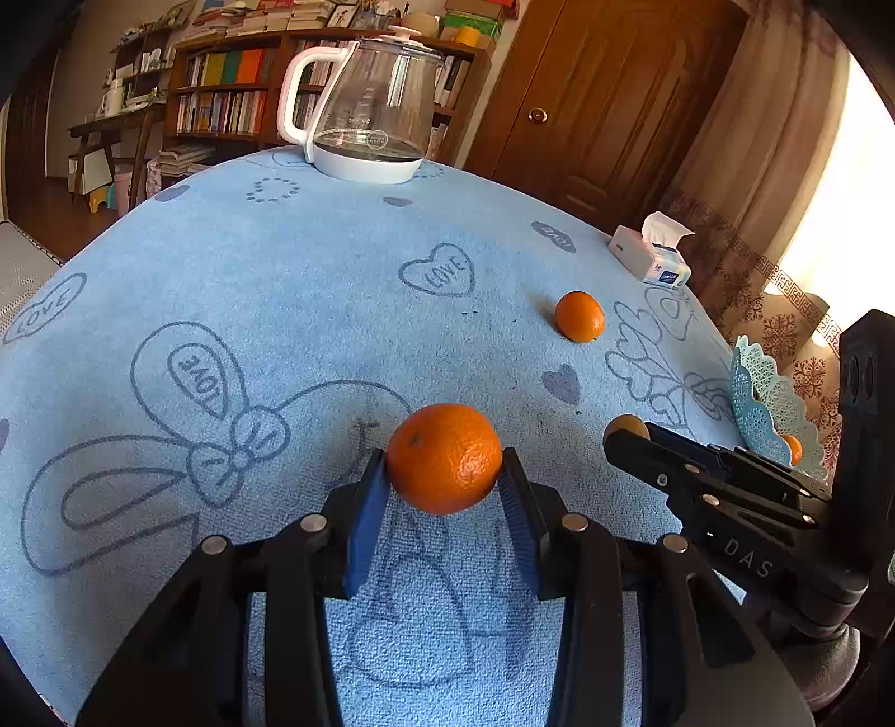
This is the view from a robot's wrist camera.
Q1. To make the tissue pack bump the orange near (442, 455) by a sideways shove, should the shove go rightward or leftward, as the camera sees it?
A) rightward
B) leftward
A1. B)

Q2. If the photo is rotated 180 degrees, on which side of the tissue pack does the orange near (442, 455) appear, left or right?
A) right
B) left
A2. A)

Q3. Were both items moved onto the same ray from the camera without changing their distances, which would be the occluded one, the orange near (442, 455) or the tissue pack?
A) the orange
B) the tissue pack
A3. B)

